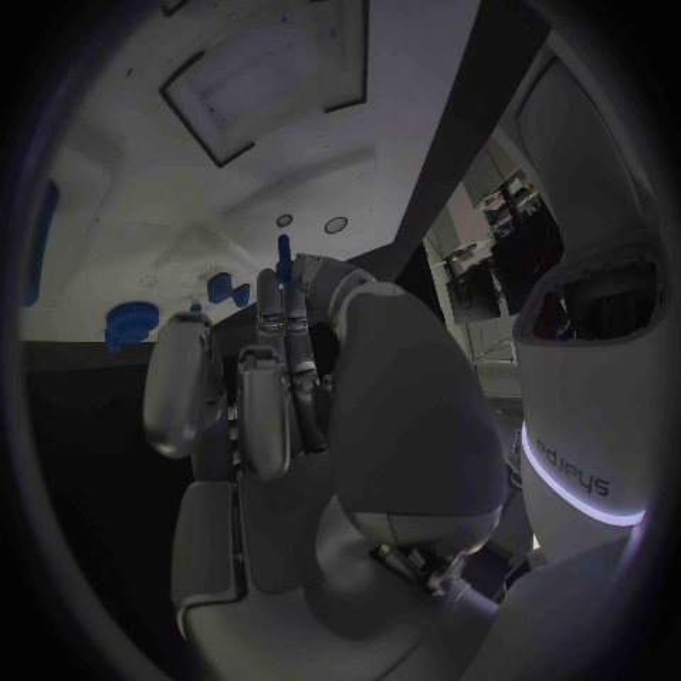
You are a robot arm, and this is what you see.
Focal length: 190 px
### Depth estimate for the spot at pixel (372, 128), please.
8.4 cm.

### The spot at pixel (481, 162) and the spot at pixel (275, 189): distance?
111.7 cm.

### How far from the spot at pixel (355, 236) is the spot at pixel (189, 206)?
16.1 cm.

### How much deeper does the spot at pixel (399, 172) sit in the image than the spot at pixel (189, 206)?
4.3 cm.

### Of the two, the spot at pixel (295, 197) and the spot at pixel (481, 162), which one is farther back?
The spot at pixel (481, 162).

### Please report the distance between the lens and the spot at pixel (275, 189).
10.3 cm.

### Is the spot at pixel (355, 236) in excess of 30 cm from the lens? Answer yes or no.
No.

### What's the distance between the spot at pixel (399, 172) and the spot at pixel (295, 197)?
8.5 cm.

